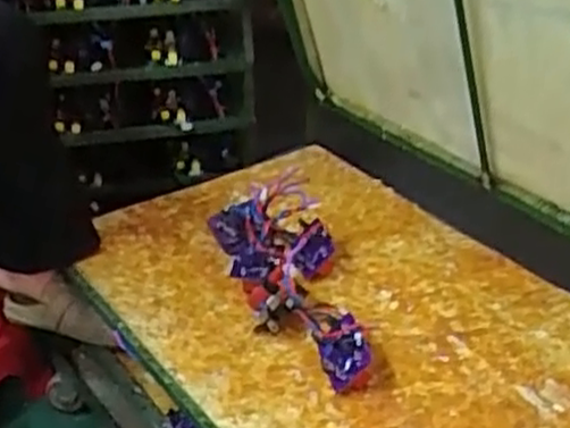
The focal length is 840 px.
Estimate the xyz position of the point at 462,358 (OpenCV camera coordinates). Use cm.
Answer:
(22.5, 18.3, 105.2)

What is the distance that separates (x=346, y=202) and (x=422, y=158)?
0.142 meters

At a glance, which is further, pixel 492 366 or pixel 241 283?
pixel 241 283

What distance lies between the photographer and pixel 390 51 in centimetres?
124.2

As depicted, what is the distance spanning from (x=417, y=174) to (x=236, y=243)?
32.7 centimetres

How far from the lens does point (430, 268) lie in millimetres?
1215

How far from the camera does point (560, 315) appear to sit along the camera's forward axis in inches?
43.39

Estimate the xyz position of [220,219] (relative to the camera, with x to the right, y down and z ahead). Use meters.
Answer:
(-0.098, 0.009, 1.286)

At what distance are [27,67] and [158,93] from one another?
0.554m

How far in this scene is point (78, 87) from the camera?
5.553 ft

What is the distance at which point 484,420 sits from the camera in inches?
37.47

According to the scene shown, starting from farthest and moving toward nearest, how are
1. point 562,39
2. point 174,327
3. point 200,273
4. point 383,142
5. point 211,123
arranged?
point 211,123, point 383,142, point 200,273, point 174,327, point 562,39

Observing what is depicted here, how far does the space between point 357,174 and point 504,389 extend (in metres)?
0.575

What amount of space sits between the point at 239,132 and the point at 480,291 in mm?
729

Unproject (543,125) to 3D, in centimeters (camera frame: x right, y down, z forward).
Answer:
(33.2, -11.4, 107.4)

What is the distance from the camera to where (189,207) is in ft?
4.477

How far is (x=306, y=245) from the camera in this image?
1227 mm

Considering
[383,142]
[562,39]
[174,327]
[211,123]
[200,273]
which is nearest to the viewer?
[562,39]

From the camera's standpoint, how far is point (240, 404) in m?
0.992

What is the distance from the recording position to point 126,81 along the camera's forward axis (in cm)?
171.2

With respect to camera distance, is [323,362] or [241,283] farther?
[241,283]

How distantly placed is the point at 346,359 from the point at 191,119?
873 mm

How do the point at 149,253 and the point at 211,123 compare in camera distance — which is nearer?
the point at 149,253
